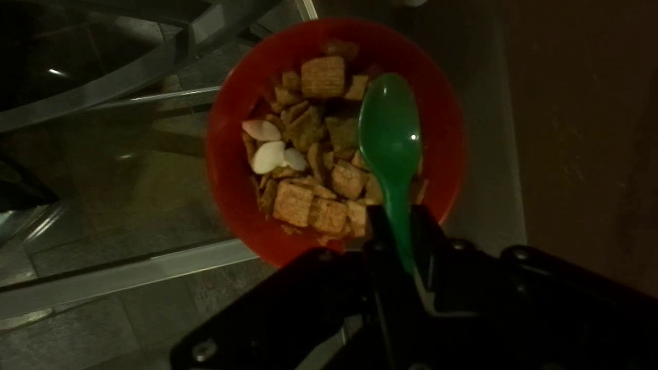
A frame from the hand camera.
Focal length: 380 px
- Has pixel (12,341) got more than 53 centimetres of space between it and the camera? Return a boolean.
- True
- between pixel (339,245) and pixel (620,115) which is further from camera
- Pixel (620,115).
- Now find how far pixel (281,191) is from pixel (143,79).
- 55.6 centimetres.
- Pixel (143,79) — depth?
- 62.4 centimetres.
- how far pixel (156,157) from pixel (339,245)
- 85.9 centimetres.
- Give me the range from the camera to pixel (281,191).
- 18.3 centimetres.
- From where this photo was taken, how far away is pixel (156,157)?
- 92.1 centimetres.
